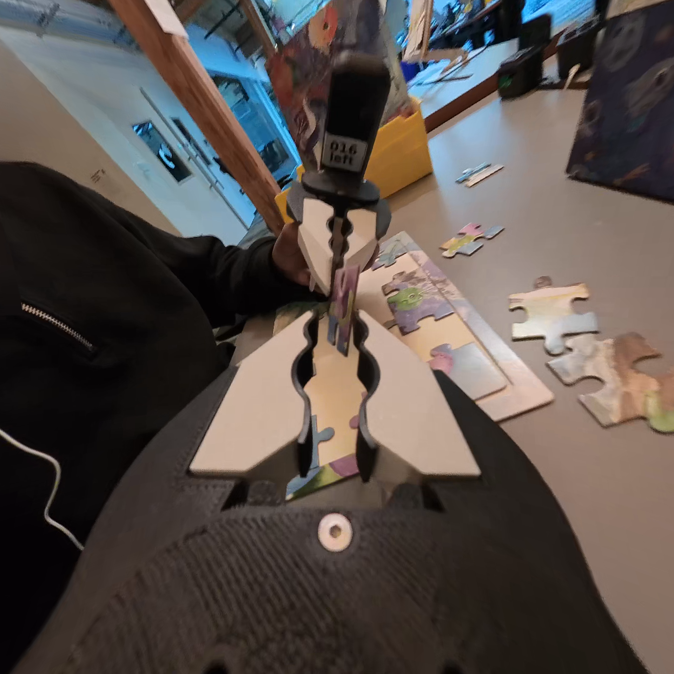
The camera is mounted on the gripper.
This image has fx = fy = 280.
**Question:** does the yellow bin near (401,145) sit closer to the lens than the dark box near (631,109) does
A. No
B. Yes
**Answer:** A.

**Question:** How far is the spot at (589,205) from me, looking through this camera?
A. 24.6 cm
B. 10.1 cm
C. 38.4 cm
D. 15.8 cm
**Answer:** A.

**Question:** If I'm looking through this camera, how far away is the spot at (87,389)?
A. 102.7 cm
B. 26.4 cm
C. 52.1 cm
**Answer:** B.

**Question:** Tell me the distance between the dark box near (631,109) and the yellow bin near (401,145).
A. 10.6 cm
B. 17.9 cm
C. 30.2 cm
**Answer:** C.

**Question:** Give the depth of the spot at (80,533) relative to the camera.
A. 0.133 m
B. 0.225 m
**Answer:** B.

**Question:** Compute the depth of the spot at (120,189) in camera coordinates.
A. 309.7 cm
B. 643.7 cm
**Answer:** A.

